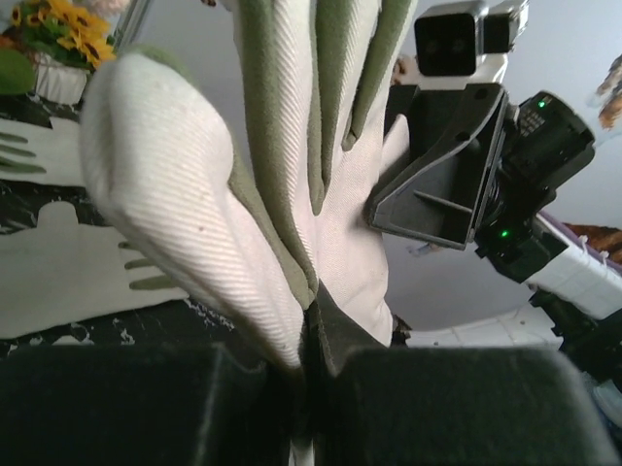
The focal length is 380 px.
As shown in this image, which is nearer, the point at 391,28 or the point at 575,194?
the point at 391,28

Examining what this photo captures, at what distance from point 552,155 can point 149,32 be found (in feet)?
2.629

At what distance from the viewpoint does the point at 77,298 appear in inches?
16.83

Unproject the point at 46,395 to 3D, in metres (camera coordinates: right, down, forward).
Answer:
(-0.022, 0.013, 0.032)

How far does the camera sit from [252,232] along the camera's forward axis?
3.02 inches

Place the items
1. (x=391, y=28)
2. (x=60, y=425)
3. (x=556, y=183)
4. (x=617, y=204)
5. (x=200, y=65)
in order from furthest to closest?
1. (x=200, y=65)
2. (x=617, y=204)
3. (x=556, y=183)
4. (x=391, y=28)
5. (x=60, y=425)

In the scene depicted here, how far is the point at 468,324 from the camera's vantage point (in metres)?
0.508

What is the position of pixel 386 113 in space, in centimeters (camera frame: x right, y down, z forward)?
(5.4, -8.1, 24.9)

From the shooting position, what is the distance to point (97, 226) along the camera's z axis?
0.529 m

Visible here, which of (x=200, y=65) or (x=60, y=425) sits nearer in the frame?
(x=60, y=425)

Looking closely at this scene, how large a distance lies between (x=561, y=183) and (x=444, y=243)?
157 mm

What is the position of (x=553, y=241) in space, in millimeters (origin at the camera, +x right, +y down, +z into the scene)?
(225, 4, 339)

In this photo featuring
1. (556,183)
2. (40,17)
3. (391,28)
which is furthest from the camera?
(40,17)

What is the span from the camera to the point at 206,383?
3.3 cm

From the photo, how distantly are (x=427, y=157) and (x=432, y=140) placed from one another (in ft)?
0.148

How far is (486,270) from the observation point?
29.10 inches

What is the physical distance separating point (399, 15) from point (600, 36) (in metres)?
0.663

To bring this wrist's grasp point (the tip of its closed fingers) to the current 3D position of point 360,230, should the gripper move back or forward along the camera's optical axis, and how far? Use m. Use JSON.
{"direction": "forward", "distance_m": 0.044}

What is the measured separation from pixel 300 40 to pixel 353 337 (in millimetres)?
65

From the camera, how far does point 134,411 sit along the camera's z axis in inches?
1.21

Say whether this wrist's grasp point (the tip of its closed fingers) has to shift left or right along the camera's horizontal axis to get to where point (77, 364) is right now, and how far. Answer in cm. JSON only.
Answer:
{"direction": "left", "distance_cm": 1.9}

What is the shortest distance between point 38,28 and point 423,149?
2.207 feet

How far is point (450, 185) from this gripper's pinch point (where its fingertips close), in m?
0.127

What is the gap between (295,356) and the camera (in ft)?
0.266

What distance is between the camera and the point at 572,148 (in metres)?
0.277

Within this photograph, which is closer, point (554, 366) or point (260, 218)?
point (554, 366)

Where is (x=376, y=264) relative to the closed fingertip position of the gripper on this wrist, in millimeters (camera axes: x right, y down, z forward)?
(40, -3, 56)
